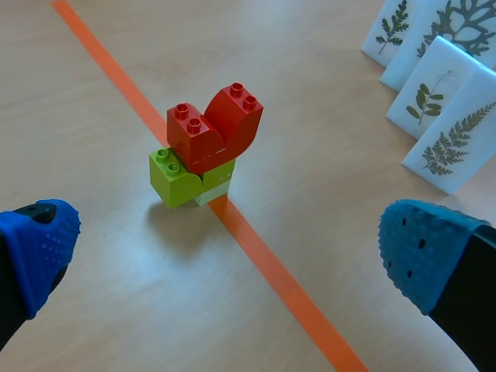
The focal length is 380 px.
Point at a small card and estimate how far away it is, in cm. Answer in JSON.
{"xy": [446, 67], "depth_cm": 36.0}
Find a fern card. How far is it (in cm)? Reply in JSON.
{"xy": [405, 1], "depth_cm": 43.0}
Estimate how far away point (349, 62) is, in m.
0.477
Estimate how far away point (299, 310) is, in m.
0.289
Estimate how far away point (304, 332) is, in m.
0.280
